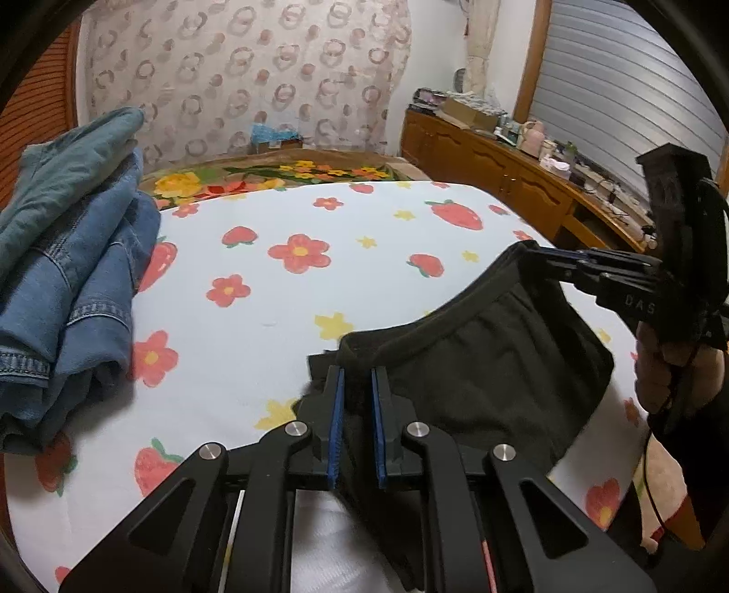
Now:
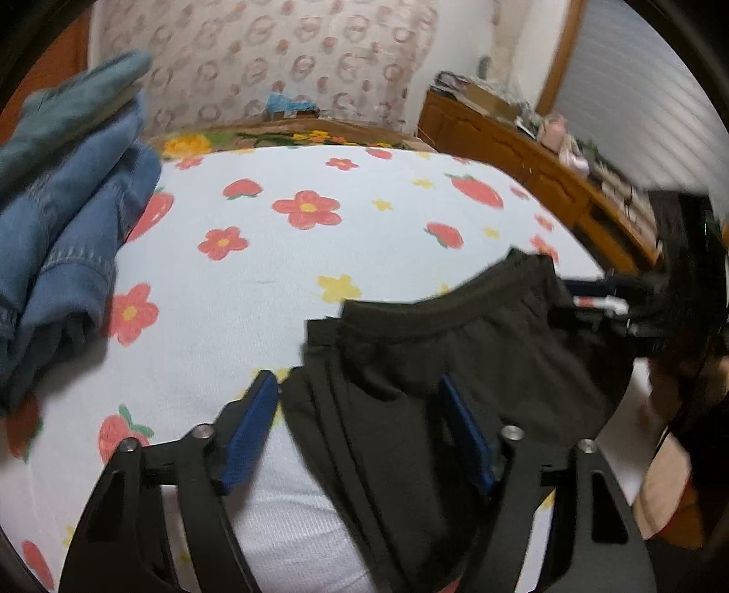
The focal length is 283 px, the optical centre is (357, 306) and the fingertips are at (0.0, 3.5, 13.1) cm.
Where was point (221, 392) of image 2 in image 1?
[242, 420]
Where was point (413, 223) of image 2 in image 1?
[396, 257]
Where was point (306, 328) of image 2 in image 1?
[309, 363]
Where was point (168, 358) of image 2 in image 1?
[192, 395]
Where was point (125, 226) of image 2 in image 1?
[135, 277]
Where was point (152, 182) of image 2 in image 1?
[153, 232]
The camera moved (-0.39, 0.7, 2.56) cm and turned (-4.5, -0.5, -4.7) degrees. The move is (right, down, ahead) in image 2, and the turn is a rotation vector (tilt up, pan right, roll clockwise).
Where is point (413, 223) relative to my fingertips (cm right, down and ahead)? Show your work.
In image 1: (396, 257)
Lens distortion: too large to triangulate
Depth: about 22.5 cm
Right of the camera: about 4.7 cm
Down from the camera: about -6.9 cm
Offset = (right, down, depth) - fingertips = (4.7, -6.9, 22.5) - (0.0, 3.5, 13.1) = (4.7, -10.4, 9.4) cm
Would closing now pinch that exact spot? no
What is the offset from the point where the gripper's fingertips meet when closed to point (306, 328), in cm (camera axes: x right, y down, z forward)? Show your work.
In image 1: (309, 363)
Lens distortion: small
Corrected for the turn = (309, 363) rotated by (4.5, 0.5, 4.7) degrees = (309, 336)
Shift in y = 336 - 328 = 8 px, too small to triangulate
Depth: about 13.1 cm
Right of the camera = (x - centre x) * depth / focal length = (306 - 357) * 13.1 / 283 = -2.4 cm
Down from the camera = (y - centre y) * depth / focal length = (328 - 306) * 13.1 / 283 = 1.0 cm
Offset = (right, down, depth) - fingertips = (-2.4, 1.0, 13.1) - (0.0, 3.5, 13.1) = (-2.4, -2.5, 0.0) cm
Would closing now pinch that exact spot? no
